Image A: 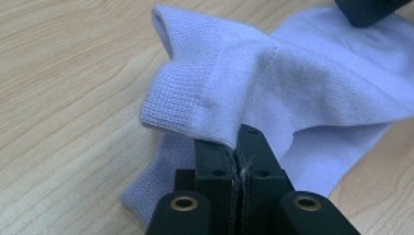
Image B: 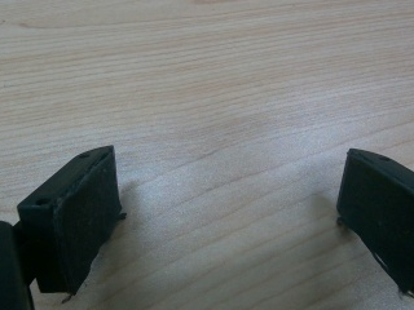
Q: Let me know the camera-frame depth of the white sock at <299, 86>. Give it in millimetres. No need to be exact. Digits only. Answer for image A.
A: 119
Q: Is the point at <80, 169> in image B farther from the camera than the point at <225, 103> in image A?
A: Nope
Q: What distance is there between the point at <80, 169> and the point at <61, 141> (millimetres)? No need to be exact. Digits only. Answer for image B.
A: 49
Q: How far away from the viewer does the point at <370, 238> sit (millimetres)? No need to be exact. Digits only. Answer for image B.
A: 78
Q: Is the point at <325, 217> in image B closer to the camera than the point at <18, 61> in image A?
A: Yep
